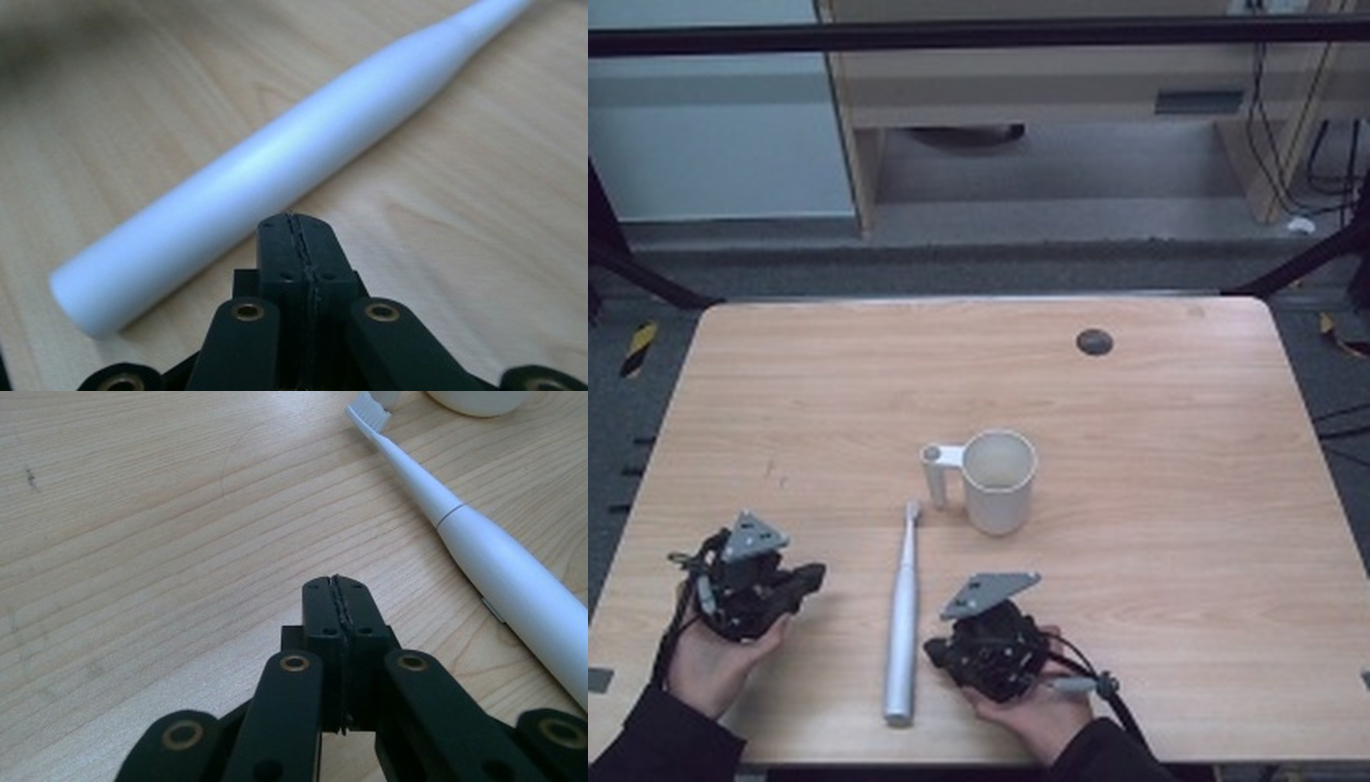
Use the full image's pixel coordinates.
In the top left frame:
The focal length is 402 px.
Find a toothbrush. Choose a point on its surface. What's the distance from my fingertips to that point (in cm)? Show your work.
Where the fingertips would meet: pixel (288, 244), depth: about 11.2 cm
Toothbrush: pixel (273, 167), depth: about 12.1 cm
Forward = object depth - fingertip depth = 12.1 - 11.2 = 0.9 cm
Right of the fingertips: about -0.4 cm
Down from the fingertips: about -2.3 cm
Total distance = sqrt(forward^2 + right^2 + down^2) = sqrt(0.9^2 + (-0.4)^2 + (-2.3)^2) = 2.5 cm
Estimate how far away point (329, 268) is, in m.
0.079
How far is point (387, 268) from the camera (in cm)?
11.7
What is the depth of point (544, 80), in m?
0.135
